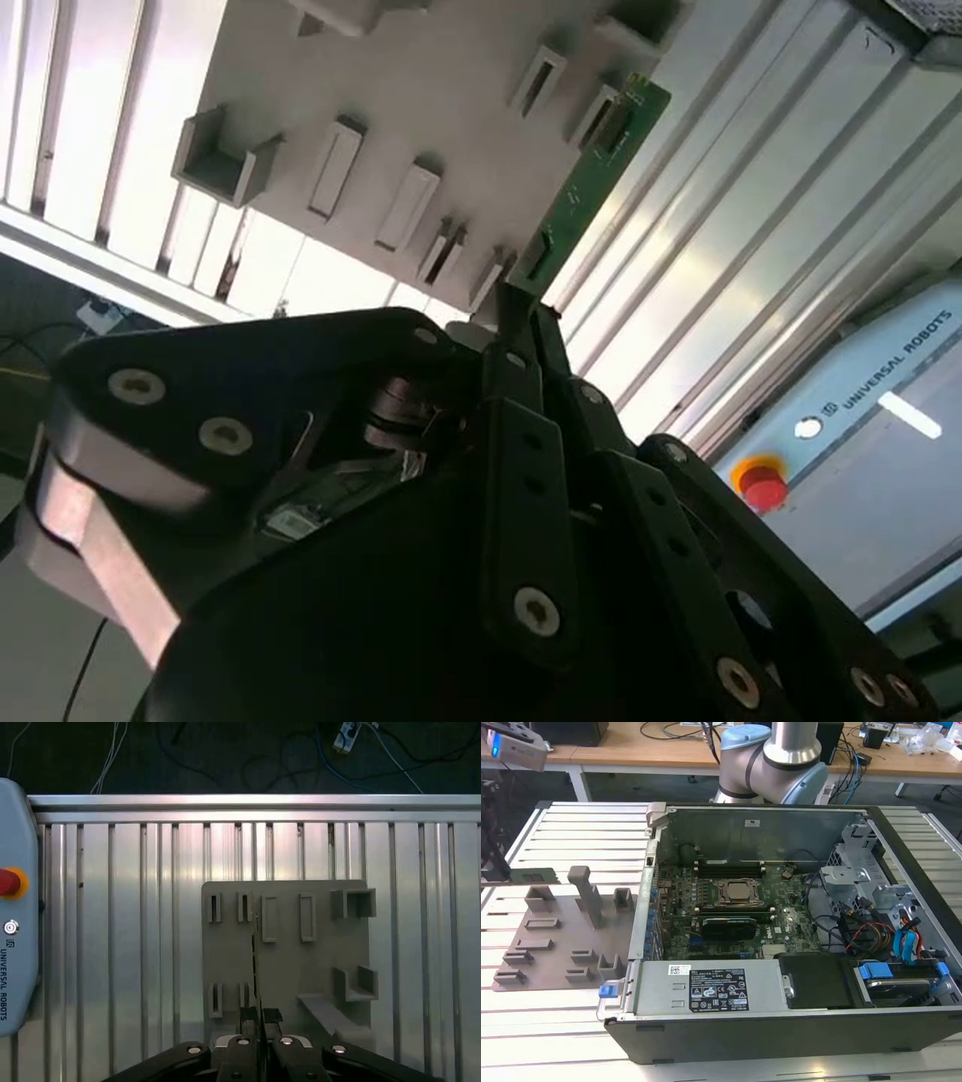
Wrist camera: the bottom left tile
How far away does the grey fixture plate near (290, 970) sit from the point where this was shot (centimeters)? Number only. 36.6
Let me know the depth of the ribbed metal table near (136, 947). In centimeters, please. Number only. 36.8
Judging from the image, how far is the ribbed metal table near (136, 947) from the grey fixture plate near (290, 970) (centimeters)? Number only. 19.2
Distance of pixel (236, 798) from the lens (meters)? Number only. 0.378
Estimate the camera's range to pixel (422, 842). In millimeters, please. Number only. 389
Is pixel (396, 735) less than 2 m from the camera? Yes
